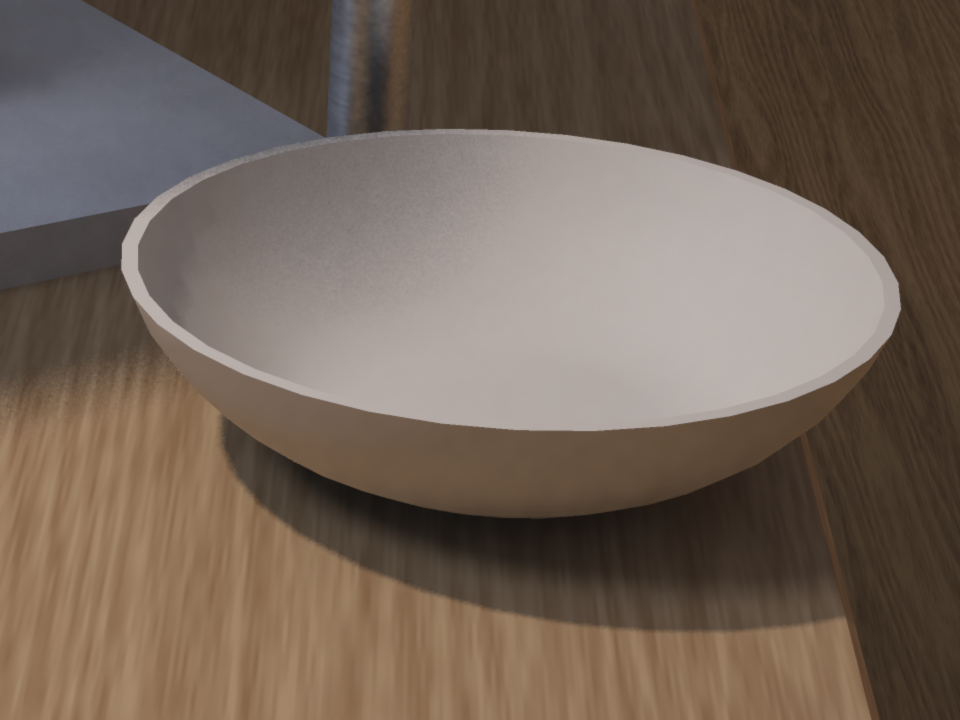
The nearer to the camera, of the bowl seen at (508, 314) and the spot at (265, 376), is the spot at (265, 376).
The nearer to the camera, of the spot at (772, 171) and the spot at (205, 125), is the spot at (205, 125).
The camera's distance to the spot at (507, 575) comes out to 55.4 cm.
